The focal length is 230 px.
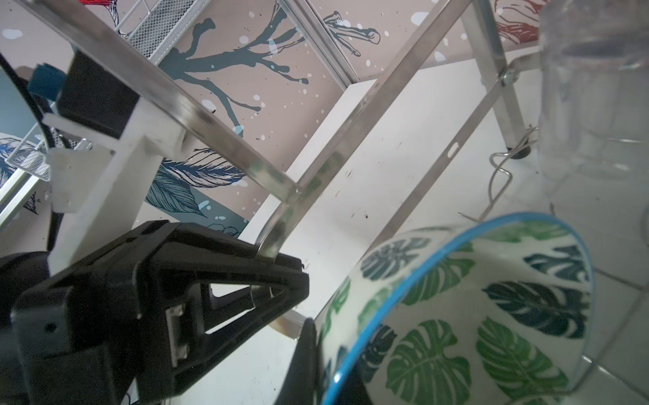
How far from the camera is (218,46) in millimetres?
497

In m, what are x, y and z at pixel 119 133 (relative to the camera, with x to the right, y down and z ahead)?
(-0.088, -0.026, 0.098)

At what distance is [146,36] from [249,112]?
21.7cm

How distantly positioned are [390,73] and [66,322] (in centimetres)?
16.7

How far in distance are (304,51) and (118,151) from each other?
580 millimetres

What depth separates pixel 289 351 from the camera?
0.889 feet

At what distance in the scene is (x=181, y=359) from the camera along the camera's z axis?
4.20 inches

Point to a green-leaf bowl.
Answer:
(474, 316)

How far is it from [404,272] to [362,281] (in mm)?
16

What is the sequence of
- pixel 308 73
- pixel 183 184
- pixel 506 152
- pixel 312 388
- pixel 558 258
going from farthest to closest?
1. pixel 308 73
2. pixel 183 184
3. pixel 506 152
4. pixel 558 258
5. pixel 312 388

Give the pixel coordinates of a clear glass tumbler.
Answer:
[590, 88]

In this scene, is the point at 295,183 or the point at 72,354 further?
the point at 295,183

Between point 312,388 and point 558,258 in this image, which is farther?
point 558,258

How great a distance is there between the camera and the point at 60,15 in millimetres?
83

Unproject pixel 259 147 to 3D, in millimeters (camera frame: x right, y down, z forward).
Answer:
(-167, -127, 592)

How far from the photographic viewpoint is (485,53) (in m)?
0.159

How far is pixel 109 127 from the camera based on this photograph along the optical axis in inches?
3.78

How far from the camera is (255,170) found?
0.118 metres

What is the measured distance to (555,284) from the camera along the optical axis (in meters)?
0.097
